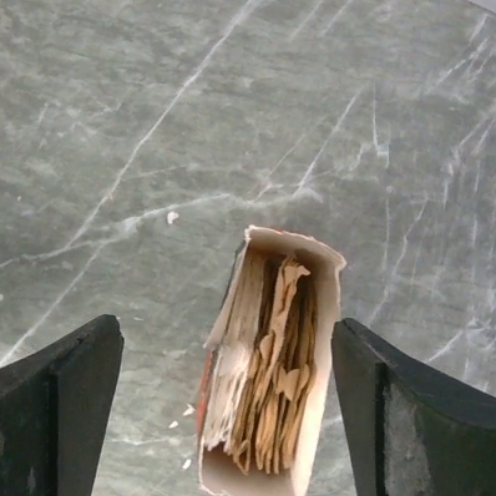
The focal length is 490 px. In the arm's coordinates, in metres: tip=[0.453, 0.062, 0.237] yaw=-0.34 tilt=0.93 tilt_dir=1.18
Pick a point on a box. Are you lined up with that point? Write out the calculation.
Box: at (267, 372)
Where the gripper would land if lowered vertically: (225, 305)
Gap right in the picture ≈ 0.023 m
Gap up in the picture ≈ -0.034 m
Picture right, in the arm's axes = (cos(yaw), sin(yaw)) = (cos(-0.34), sin(-0.34)) = (0.943, -0.333)
Picture up, in the arm's axes = (-sin(yaw), cos(yaw)) = (0.333, 0.943)
Move = gap right × picture right + gap up × picture up = 0.023 × (0.943, -0.333) + (-0.034) × (0.333, 0.943) = (0.010, -0.040) m
New position = tip + move = (0.453, 0.062) + (0.010, -0.040) = (0.463, 0.022) m
Length of the move = √(0.010² + (-0.040)²) = 0.041 m
Lined up (within 0.02 m)? 0.041 ≥ 0.02, so no
